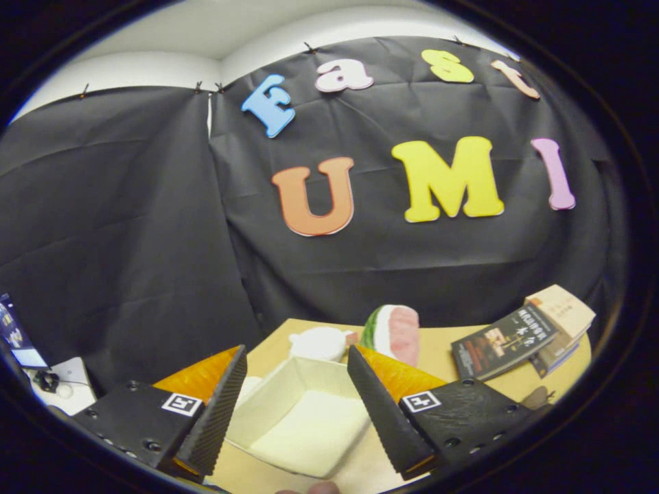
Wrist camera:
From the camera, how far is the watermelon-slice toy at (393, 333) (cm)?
45.3cm.

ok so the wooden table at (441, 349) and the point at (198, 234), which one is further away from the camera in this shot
The point at (198, 234).

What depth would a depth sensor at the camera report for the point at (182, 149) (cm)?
74.5cm.

